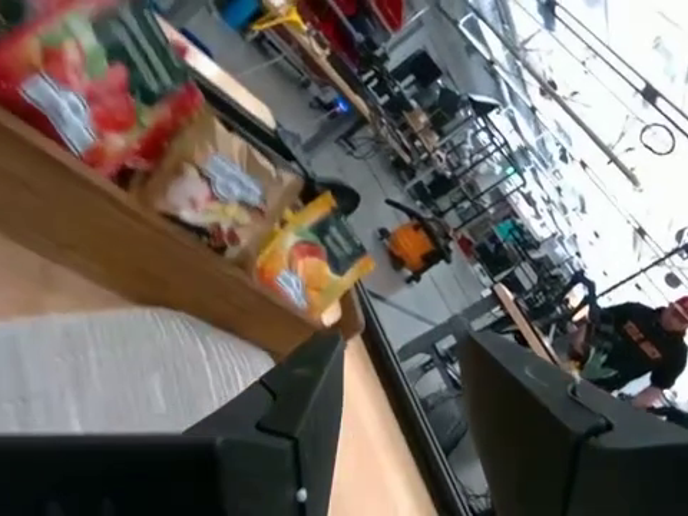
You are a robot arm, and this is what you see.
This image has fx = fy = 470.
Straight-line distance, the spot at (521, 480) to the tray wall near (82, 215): 20.2 centimeters.
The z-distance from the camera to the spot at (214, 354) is 24.7 centimeters.
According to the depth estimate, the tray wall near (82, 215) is 20.6 centimeters from the camera.
